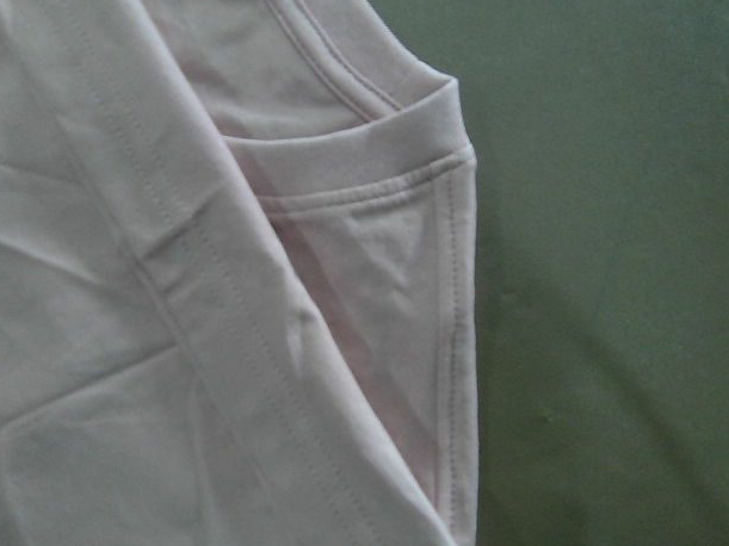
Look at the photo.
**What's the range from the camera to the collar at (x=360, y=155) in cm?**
15.8

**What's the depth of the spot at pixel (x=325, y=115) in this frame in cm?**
15.9

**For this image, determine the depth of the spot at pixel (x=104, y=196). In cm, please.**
15.9

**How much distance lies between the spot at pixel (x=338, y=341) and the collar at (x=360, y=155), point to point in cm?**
5.4

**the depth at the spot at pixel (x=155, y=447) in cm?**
15.6

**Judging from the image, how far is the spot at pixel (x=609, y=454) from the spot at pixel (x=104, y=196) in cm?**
16.1

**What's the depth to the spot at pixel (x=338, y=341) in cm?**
15.7

